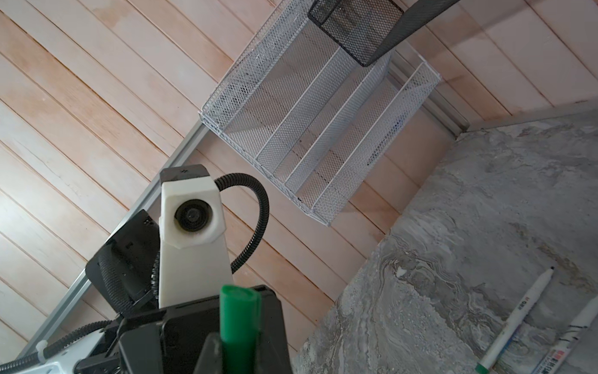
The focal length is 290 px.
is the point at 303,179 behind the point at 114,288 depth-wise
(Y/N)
Y.

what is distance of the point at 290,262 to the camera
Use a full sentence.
The estimated depth of the point at 290,262 from the camera is 664 mm.

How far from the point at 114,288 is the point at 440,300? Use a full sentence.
A straight line from the point at 440,300 to the point at 114,288 would be 418 mm long.

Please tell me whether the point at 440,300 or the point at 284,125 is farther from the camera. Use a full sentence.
For the point at 440,300 versus the point at 284,125, the deeper object is the point at 284,125.

